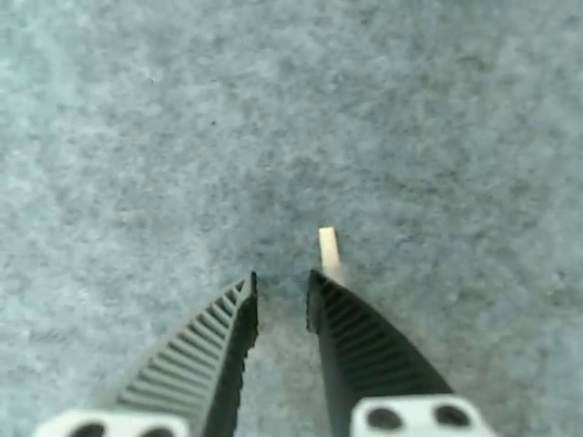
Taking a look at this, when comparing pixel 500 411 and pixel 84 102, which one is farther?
pixel 500 411

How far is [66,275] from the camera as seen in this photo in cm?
12.1

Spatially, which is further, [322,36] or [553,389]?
[553,389]

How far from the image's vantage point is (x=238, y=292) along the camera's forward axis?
116mm

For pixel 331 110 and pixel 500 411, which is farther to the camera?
pixel 500 411

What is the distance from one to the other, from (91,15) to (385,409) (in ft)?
0.384

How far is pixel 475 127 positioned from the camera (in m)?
0.119

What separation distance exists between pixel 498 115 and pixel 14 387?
0.167 meters

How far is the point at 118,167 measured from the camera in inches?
4.55

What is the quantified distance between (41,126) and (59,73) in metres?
0.015

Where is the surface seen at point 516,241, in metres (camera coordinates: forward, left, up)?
(0.126, -0.069, -0.007)

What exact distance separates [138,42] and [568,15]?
119 millimetres

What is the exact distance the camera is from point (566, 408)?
0.138m

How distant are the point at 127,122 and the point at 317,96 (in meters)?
0.053

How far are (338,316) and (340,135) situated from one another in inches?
1.98

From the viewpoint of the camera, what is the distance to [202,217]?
0.120 meters

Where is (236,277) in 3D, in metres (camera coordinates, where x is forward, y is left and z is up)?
(0.124, 0.016, -0.017)

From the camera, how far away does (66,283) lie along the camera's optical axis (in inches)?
4.78

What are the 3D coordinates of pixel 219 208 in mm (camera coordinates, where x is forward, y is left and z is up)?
(119, 20, 3)

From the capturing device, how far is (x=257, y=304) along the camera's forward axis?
12.3 cm

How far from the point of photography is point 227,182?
118 mm
